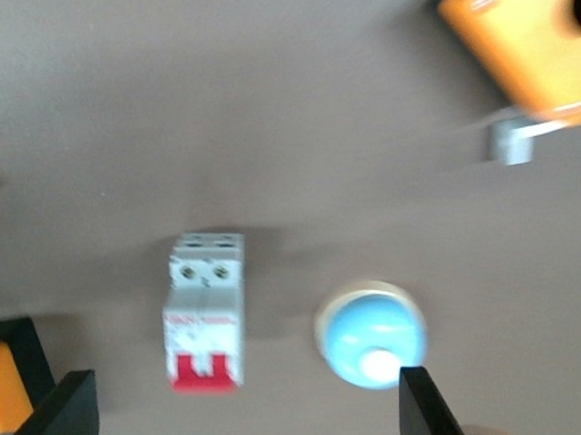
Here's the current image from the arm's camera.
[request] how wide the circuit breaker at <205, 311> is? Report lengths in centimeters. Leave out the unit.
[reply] 4
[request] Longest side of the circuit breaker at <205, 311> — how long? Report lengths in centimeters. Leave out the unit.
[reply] 9
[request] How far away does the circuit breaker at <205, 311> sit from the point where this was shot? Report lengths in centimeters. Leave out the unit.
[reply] 25
